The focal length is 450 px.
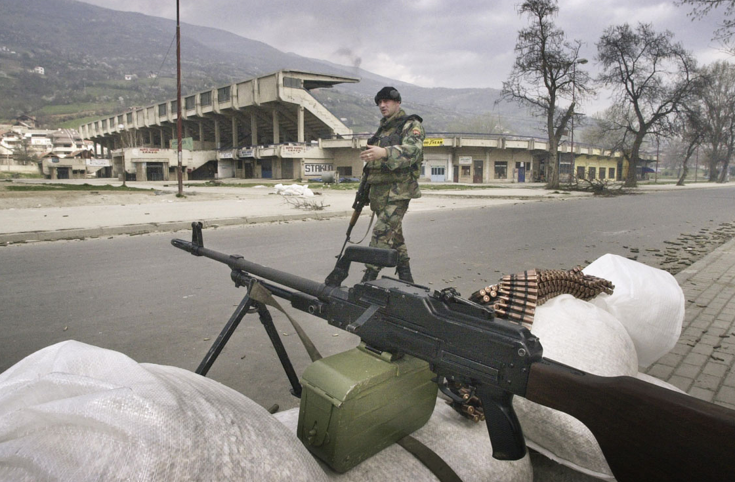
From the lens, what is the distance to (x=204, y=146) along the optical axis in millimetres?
55306

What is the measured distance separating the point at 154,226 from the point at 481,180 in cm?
4064

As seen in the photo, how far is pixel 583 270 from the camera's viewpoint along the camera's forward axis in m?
2.92

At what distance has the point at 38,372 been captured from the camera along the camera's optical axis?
1.15 meters

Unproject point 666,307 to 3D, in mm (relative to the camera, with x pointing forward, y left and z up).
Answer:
(2359, -1551, -344)

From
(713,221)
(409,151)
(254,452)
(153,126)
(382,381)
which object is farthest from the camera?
(153,126)

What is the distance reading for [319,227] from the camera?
30.7 ft

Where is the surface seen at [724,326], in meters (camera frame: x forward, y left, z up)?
(3.63, -2.85, -0.68)

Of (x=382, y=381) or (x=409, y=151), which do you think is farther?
(x=409, y=151)

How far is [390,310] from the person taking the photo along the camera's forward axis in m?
1.45

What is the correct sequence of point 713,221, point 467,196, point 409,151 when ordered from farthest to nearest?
point 467,196 > point 713,221 > point 409,151

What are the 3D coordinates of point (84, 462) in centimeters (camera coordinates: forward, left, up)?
(76, 48, -37)

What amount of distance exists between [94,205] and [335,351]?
466 inches

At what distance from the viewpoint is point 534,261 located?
6201 millimetres

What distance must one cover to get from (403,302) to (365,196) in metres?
2.98

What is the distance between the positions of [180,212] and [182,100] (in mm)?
54009

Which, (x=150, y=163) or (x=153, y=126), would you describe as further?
(x=153, y=126)

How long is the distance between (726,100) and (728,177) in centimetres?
3505

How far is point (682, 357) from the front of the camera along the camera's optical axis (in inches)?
119

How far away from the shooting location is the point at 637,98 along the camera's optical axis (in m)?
33.6

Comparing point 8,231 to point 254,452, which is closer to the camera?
point 254,452

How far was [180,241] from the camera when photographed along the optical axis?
244 centimetres

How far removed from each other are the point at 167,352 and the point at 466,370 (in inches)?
93.5
